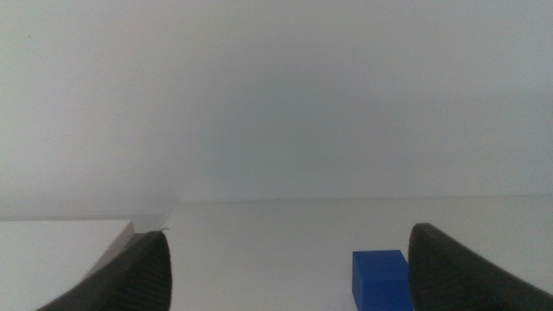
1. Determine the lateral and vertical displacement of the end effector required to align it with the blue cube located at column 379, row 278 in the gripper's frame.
9.3 cm to the right; 16.5 cm down
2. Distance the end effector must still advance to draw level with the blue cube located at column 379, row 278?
around 20.0 cm
